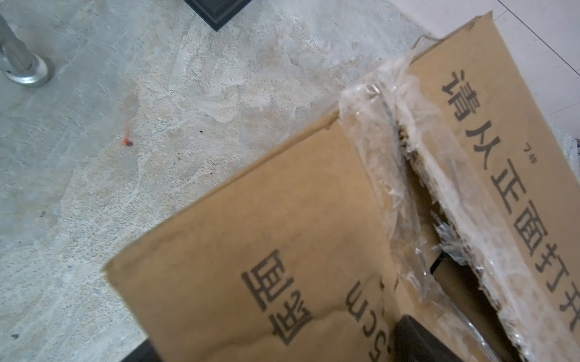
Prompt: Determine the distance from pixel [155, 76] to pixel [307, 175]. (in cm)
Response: 24.1 cm

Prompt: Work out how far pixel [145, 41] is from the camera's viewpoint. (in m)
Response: 0.244 m

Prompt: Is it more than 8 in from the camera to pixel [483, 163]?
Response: no

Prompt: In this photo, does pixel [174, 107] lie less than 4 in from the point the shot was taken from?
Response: no

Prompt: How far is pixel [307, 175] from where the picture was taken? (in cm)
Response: 7.4 cm

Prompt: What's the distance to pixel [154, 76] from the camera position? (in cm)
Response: 23.9 cm

